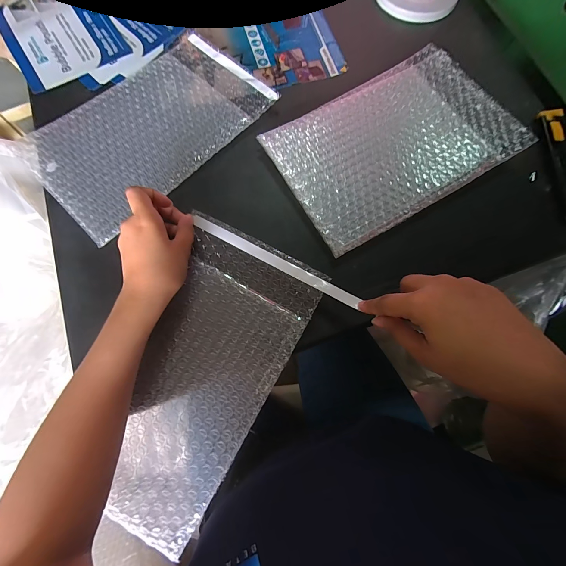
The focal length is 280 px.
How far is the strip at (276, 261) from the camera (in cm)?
31.1
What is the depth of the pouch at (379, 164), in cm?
35.8
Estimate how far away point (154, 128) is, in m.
0.359
